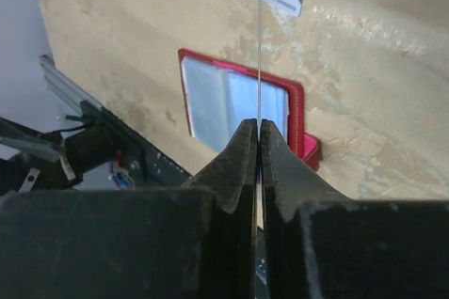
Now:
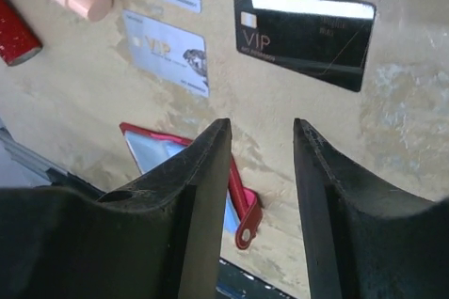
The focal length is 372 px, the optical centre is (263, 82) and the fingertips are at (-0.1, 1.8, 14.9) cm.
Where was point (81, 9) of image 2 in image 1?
out of view
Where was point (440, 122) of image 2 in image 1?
out of view
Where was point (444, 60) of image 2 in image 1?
out of view
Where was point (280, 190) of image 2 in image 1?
[351, 138]
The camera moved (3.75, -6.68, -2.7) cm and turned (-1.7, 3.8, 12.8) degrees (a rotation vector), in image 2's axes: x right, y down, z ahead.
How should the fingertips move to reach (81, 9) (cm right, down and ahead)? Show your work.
Match in image 1: out of view, so can't triangulate
Estimated depth ~ 27.6 cm
Right of the camera ~ -13.7 cm
Down from the camera ~ -5.5 cm
From the fingertips = (right, down, depth) - fingertips = (-13.7, -5.5, 27.6) - (-0.1, 1.8, 14.9) = (-13.6, -7.3, 12.7) cm
Between the fingers? no
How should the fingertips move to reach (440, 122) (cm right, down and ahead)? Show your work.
Match in image 1: out of view, so can't triangulate
Estimated depth ~ 18.7 cm
Right of the camera = (x - centre x) * depth / focal length = (440 - 263) * 18.7 / 372 = 8.9 cm
Down from the camera = (y - centre y) * depth / focal length = (122 - 82) * 18.7 / 372 = 2.0 cm
From the fingertips = (right, down, depth) - fingertips = (8.9, 2.0, 18.7) - (-0.1, 1.8, 14.9) = (9.0, 0.2, 3.8) cm
Between the fingers? no
